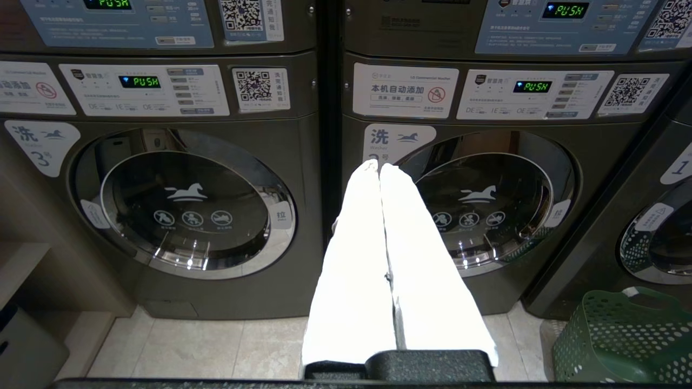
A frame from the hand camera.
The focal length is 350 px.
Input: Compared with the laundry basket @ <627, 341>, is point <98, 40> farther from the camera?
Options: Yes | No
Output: No
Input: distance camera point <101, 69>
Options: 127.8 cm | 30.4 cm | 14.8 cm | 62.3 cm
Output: 62.3 cm
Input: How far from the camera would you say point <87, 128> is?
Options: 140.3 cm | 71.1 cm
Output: 71.1 cm
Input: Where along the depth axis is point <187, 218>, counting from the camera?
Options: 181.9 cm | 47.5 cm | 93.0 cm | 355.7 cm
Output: 93.0 cm
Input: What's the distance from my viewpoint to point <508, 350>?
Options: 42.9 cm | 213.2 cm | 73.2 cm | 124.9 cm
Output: 124.9 cm
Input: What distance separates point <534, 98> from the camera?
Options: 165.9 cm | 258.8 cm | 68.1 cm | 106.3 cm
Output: 68.1 cm
